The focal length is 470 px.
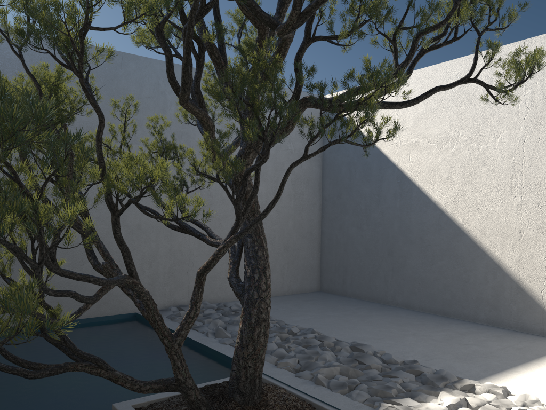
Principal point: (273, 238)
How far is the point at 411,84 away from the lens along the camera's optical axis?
214 inches

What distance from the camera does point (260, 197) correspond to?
6052 millimetres

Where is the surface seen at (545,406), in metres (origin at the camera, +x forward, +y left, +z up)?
(2.67, -1.54, -0.95)

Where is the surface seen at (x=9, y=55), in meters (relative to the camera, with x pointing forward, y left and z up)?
(4.30, 2.40, 1.67)

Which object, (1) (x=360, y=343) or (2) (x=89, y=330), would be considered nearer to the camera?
(1) (x=360, y=343)

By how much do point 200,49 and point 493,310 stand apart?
3.96 m

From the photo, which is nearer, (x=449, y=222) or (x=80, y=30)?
(x=80, y=30)

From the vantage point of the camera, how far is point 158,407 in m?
2.63

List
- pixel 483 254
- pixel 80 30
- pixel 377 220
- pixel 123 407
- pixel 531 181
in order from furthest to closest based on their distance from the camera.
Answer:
pixel 377 220, pixel 483 254, pixel 531 181, pixel 123 407, pixel 80 30

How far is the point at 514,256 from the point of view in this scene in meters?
4.53

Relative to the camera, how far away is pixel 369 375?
3.20m

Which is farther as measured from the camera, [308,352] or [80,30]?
[308,352]

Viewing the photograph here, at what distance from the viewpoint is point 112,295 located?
497 cm

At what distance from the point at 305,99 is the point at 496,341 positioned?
10.1 ft

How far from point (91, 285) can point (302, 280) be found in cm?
284

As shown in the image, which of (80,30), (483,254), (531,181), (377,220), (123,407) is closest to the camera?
(80,30)

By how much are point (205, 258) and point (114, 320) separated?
1236mm

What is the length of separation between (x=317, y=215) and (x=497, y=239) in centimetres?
257

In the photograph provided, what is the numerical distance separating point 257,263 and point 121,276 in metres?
0.90

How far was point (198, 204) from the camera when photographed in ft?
4.64

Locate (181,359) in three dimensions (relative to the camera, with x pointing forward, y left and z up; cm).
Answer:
(221, 43, -56)

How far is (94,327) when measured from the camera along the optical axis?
4.64m

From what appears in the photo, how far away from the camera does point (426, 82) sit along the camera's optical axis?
17.3 feet
